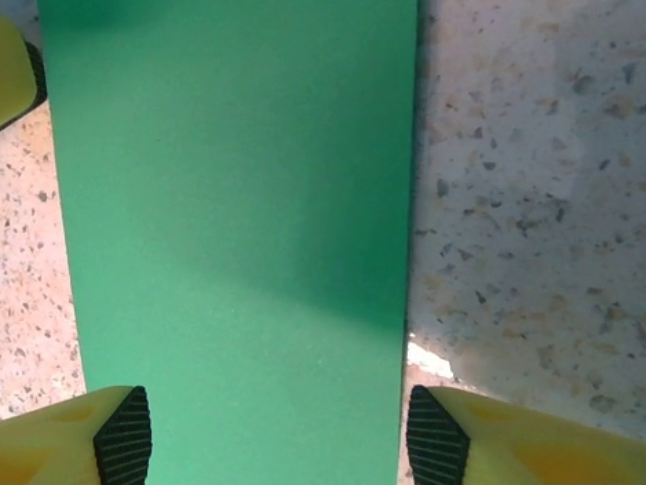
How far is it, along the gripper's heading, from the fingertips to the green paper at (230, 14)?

5.0 cm

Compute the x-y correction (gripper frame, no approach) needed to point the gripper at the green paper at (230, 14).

1.0 cm to the left / 6.0 cm up

